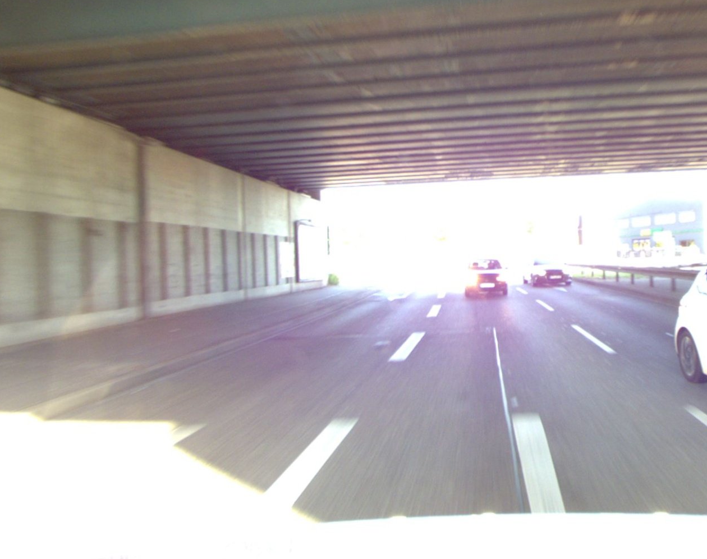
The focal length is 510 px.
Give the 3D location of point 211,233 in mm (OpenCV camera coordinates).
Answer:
(-3971, -1432, 17416)

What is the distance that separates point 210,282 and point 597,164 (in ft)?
47.4

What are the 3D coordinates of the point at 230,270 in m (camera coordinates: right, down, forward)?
(-3.63, -0.33, 18.44)

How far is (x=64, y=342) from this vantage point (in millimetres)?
12012

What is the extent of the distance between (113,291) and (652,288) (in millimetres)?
15724

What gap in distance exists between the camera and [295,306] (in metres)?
18.1

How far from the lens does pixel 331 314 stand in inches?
660

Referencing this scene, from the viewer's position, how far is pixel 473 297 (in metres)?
18.9

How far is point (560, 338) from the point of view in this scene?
9270 millimetres

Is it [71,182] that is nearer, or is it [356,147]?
[71,182]

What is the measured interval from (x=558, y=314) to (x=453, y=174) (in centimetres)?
1035

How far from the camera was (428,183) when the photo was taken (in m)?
24.0

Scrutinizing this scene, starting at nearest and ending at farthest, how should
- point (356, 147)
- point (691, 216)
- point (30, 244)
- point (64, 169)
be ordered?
point (30, 244) < point (64, 169) < point (356, 147) < point (691, 216)

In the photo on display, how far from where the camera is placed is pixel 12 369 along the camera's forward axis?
375 inches

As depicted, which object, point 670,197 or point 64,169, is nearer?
point 64,169

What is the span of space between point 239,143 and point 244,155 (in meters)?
2.45

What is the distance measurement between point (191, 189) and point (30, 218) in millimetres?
5411

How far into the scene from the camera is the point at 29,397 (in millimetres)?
7646

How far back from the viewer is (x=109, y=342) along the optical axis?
11864 mm

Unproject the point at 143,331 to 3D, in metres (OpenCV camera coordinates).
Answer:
(-4.36, 1.13, 13.20)

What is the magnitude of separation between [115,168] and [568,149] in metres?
12.8

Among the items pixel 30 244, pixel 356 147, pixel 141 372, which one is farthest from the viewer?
pixel 356 147

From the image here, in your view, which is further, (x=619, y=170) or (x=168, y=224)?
(x=619, y=170)
